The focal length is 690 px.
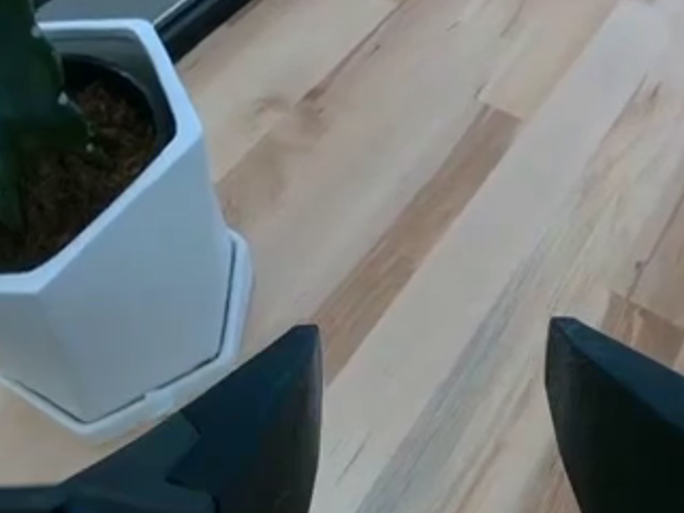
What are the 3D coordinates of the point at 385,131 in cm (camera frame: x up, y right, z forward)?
(7.8, 2.8, 43.0)

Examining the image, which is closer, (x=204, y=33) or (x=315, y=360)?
(x=315, y=360)

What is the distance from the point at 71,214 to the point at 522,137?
27.4 cm

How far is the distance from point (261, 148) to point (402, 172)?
0.293 ft

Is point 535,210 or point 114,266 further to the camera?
point 535,210

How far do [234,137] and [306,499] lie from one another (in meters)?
0.363

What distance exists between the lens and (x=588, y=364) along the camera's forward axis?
0.287 feet

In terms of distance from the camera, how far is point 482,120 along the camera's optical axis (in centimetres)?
42.9

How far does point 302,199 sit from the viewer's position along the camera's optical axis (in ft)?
1.325

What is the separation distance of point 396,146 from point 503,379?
160mm

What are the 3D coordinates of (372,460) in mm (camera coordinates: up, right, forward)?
(-93, 14, 319)

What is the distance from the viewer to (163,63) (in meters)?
0.267

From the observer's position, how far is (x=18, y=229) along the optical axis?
0.808 feet

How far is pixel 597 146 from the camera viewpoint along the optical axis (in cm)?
41.3

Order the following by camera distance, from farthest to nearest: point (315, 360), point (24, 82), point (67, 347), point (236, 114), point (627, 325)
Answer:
point (236, 114) > point (627, 325) > point (67, 347) > point (24, 82) > point (315, 360)

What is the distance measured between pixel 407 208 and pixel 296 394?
318 mm

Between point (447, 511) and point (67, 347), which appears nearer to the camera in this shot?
point (67, 347)

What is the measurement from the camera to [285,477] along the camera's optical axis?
0.268 feet

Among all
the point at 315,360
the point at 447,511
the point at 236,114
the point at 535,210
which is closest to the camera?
the point at 315,360

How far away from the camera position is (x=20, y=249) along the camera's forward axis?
0.248 metres

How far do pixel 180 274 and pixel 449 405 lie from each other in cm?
14.2

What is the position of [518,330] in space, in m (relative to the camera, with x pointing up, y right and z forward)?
(-0.037, 0.089, 0.349)

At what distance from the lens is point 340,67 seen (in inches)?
18.25
